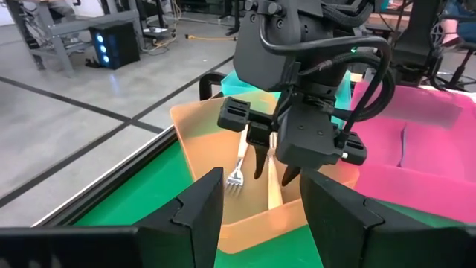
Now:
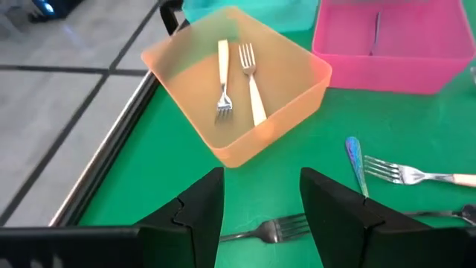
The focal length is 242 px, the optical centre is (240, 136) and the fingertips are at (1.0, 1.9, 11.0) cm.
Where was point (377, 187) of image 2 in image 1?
out of view
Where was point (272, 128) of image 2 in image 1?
[286, 218]
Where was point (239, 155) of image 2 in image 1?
[241, 240]
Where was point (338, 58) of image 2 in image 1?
[367, 163]
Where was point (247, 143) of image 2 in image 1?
[255, 226]
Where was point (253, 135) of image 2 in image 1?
[264, 219]
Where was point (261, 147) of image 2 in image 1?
[268, 236]
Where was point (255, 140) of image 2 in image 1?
[265, 225]
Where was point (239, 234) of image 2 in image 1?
out of view
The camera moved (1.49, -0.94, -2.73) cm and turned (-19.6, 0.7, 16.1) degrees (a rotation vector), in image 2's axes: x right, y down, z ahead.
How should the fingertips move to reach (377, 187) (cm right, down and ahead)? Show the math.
Same point in image 1: out of view, so can't triangulate
Depth by eye ≈ 27.6 cm
Right of the camera ≈ 15.8 cm
Down from the camera ≈ 5.9 cm
From the fingertips = (right, down, depth) - fingertips = (15.8, 5.9, 27.6) - (1.0, 1.9, 11.0) = (14.8, 4.0, 16.6) cm
Is that point where the fingertips would close? no
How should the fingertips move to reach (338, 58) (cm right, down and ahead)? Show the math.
Same point in image 1: (367, 163)
Lens distortion: small
With the camera's turn undone = (367, 163) rotated by (19.6, -0.7, -16.1) degrees = (360, 42)
Parallax in x = 360 - 338 = 22 px
Pixels from centre = 360 - 240 = 120 px
Depth = (focal length · move right - pixels from centre · move ahead) / parallax = (242 · 1.49 - 120 · (-2.73)) / 22 = (360.58 - (-327.6)) / 22 = 688.18 / 22 = 31.3 cm
Right of the camera ≈ 12.8 cm
Down from the camera ≈ -10.2 cm
From the fingertips = (right, down, depth) - fingertips = (12.8, -10.2, 31.3) - (1.0, 1.9, 11.0) = (11.8, -12.1, 20.3) cm
Is that point where the fingertips would close? no
